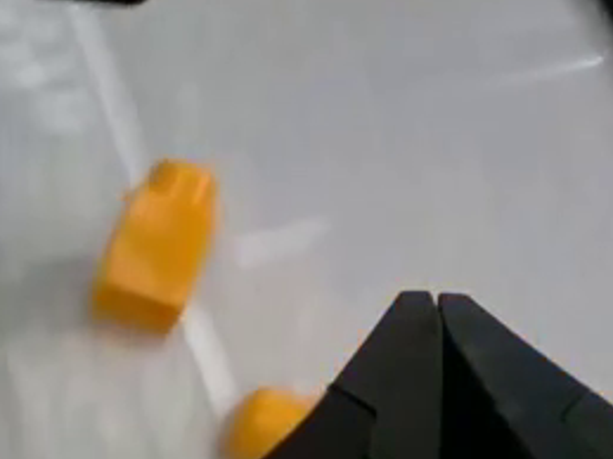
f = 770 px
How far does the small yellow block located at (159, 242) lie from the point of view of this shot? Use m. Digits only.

0.259

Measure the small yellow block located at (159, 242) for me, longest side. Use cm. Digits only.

6.0

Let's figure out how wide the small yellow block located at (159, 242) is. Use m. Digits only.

0.031

